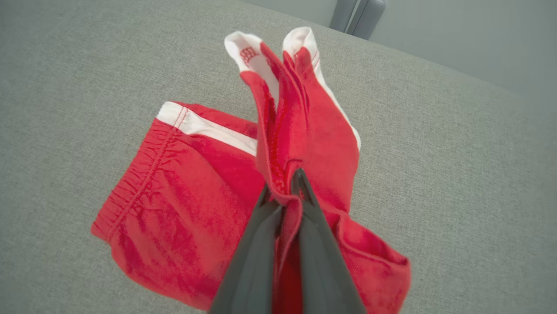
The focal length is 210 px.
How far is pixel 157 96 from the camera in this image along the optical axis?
0.717 ft

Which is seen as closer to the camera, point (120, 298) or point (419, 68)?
point (120, 298)

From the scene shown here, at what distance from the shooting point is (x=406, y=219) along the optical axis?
0.20m

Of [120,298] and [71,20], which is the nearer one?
[120,298]

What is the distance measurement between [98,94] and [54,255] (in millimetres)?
155

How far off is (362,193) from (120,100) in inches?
10.24

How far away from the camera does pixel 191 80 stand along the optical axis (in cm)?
22.7

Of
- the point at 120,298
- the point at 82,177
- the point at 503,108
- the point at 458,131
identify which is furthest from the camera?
the point at 503,108

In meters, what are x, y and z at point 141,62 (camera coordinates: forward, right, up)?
(0.230, -0.150, 0.102)

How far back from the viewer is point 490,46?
47.7cm

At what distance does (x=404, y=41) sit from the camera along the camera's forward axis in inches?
21.61

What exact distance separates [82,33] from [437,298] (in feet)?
1.53

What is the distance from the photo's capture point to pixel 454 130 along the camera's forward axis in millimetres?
240

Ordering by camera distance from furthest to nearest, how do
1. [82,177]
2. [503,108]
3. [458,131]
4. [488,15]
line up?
[488,15]
[503,108]
[458,131]
[82,177]

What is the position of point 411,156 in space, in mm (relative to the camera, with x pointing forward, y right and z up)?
(223, 139, 0)

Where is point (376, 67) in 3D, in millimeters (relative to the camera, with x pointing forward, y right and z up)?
(262, 121, 109)

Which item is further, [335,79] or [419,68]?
[419,68]

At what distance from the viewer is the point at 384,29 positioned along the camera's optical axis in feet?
1.77

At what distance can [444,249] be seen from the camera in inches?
7.84

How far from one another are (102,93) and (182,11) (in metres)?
0.14

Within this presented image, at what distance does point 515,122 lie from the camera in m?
0.26

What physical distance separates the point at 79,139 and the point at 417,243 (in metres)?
0.34

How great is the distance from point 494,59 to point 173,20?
70.8cm
